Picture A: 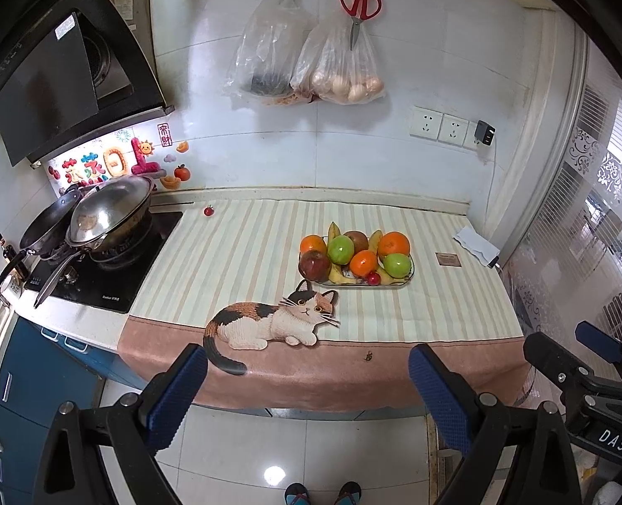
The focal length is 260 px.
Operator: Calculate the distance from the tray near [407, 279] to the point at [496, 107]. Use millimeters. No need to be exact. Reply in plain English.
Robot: Taking depth into account, the tray near [407, 279] and the point at [496, 107] are 604 millimeters apart.
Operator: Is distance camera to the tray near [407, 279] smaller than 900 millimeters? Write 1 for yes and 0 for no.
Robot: 1
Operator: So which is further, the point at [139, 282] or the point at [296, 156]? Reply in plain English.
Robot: Seen from the camera, of the point at [139, 282] and the point at [296, 156] the further one is the point at [296, 156].
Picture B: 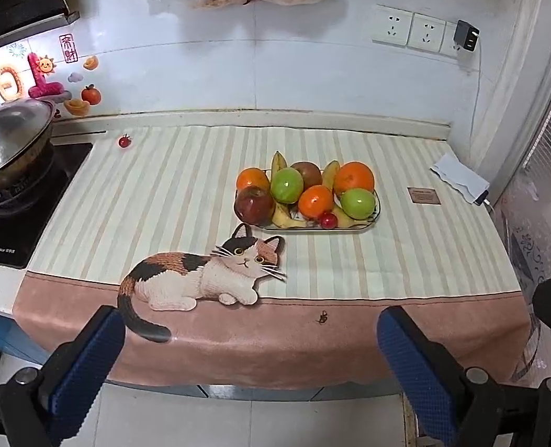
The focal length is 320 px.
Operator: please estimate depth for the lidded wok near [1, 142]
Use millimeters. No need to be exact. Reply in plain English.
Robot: The distance from the camera to the lidded wok near [1, 142] comes out to 465 millimeters.
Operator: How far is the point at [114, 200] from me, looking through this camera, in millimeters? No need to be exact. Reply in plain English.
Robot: The estimated depth of the point at [114, 200] from the camera is 619 millimeters.
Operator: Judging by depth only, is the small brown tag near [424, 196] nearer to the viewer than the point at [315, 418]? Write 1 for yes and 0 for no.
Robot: 1
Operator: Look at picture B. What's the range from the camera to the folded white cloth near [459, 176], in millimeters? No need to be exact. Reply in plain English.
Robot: From where the picture was taken, the folded white cloth near [459, 176] is about 692 millimeters away.
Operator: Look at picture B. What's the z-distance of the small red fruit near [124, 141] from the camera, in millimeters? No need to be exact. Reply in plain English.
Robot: The small red fruit near [124, 141] is at a depth of 732 millimeters.
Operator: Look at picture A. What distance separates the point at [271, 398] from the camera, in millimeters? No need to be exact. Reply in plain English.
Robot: The range from the camera to the point at [271, 398] is 475 millimeters.
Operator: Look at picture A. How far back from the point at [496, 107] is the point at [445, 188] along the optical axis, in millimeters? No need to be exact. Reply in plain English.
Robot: Relative to the point at [496, 107], the point at [445, 188] is further back by 240 millimeters.
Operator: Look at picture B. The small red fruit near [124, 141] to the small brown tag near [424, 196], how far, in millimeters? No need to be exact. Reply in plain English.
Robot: The distance of the small red fruit near [124, 141] from the small brown tag near [424, 196] is about 735 millimeters.
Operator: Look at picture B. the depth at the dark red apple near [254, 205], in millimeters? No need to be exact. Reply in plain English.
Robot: Seen from the camera, the dark red apple near [254, 205] lies at a depth of 522 millimeters.
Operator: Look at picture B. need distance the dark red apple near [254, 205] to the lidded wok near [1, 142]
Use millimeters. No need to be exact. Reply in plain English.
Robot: The distance of the dark red apple near [254, 205] from the lidded wok near [1, 142] is about 544 millimeters.
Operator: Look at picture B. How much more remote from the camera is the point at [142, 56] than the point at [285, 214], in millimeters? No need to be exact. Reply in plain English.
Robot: Seen from the camera, the point at [142, 56] lies further off than the point at [285, 214] by about 91 millimeters.
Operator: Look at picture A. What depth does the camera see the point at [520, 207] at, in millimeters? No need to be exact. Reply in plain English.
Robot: Along the camera's viewing axis, the point at [520, 207] is 602 millimeters out.
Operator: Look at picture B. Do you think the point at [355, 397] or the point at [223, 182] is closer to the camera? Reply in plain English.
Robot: Weighing the point at [355, 397] against the point at [223, 182] for camera distance, the nearer is the point at [223, 182].
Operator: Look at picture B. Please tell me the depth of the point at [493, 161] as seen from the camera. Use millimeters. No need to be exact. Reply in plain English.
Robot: In camera coordinates, the point at [493, 161] has a depth of 711 millimeters.
